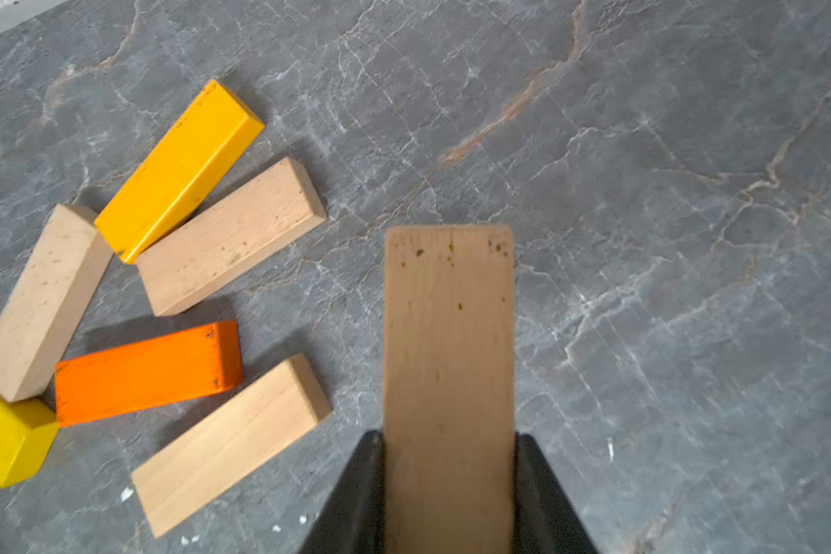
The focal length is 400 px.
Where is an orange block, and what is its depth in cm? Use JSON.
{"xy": [183, 366], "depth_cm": 17.8}
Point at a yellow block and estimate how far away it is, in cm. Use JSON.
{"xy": [214, 131], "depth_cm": 18.9}
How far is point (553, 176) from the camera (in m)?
0.17
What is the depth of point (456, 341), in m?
0.08
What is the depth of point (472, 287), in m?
0.08
